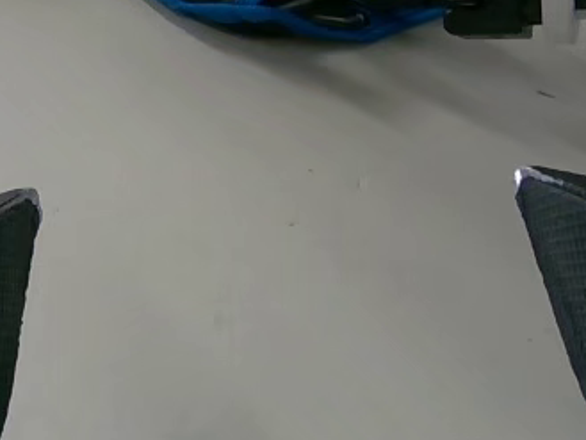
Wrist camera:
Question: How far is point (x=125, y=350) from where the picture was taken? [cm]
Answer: 17.7 centimeters

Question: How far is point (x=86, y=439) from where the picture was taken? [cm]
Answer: 15.8 centimeters

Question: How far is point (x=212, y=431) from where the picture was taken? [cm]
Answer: 16.6 centimeters

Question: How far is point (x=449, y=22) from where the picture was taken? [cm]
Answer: 27.5 centimeters

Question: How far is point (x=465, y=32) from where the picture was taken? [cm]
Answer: 27.5 centimeters

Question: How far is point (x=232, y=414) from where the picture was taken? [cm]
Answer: 17.0 centimeters

